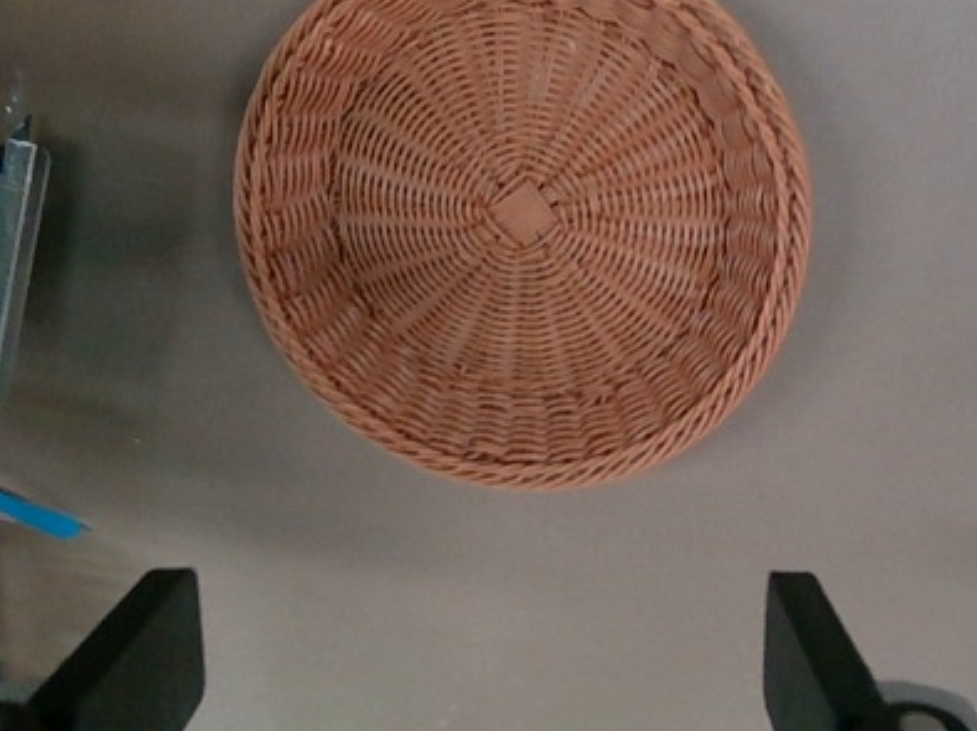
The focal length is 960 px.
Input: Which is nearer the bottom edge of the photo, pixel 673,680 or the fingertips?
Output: Pixel 673,680.
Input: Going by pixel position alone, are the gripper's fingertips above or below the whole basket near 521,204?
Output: Below.
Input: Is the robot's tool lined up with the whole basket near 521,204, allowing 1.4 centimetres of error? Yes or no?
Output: no
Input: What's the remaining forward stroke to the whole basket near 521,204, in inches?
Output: 14.5 inches forward.
